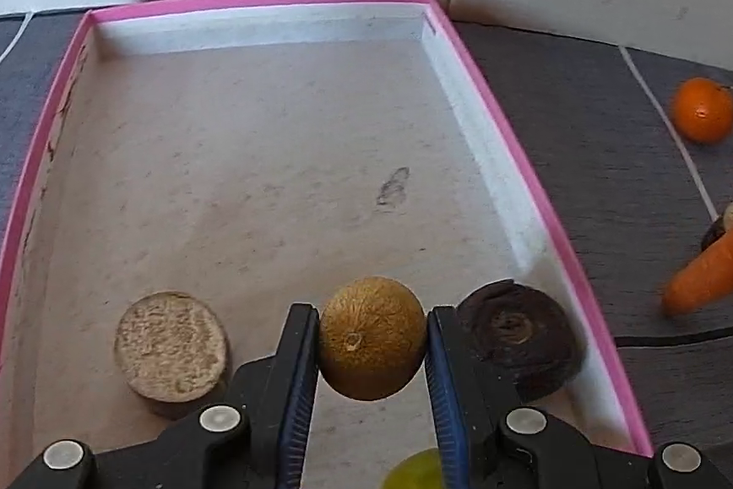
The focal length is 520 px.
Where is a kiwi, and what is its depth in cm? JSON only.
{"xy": [371, 339], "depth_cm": 10.7}
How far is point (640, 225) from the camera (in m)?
0.21
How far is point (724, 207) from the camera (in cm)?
22.9
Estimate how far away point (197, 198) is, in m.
0.20
